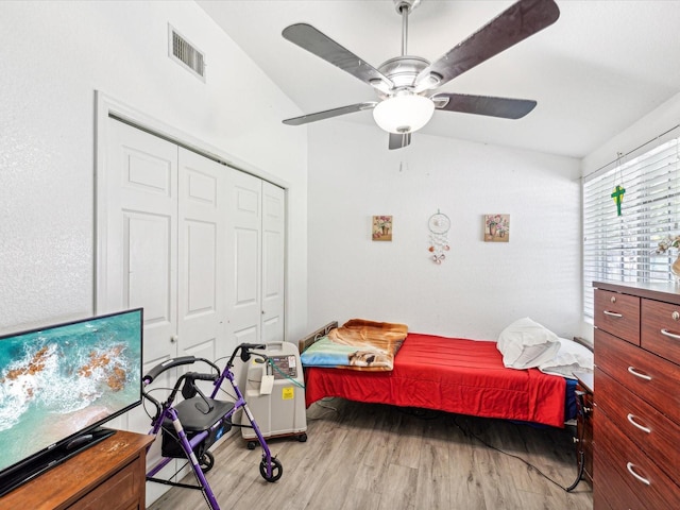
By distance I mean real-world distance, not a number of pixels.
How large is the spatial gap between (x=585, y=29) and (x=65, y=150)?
232 cm

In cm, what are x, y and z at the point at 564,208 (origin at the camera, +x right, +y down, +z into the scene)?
(220, -45, 327)

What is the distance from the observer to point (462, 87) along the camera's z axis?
7.58 ft

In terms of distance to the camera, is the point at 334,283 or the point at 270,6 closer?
the point at 270,6

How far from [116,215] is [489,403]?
263 centimetres

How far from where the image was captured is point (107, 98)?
1.54 m

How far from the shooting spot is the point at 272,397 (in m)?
2.44

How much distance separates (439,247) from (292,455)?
7.78 feet

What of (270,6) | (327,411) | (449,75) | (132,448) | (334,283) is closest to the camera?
(132,448)

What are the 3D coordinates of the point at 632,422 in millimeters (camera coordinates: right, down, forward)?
(1097, 627, 1250)

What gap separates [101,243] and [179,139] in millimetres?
785

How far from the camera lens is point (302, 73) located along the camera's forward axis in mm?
2738

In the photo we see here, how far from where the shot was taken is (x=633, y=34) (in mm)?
1476

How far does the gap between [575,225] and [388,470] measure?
2802 mm

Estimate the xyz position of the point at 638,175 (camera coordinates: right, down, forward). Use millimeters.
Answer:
(2024, -538, 2266)

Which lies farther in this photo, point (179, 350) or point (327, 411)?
point (327, 411)

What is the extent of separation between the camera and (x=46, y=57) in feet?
4.32

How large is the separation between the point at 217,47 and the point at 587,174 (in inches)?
129

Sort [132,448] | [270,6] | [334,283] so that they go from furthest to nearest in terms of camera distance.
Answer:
[334,283]
[270,6]
[132,448]

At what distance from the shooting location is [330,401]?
3.24 m

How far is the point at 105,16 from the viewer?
154 centimetres

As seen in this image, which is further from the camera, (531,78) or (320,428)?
(320,428)

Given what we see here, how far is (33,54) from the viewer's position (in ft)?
4.18
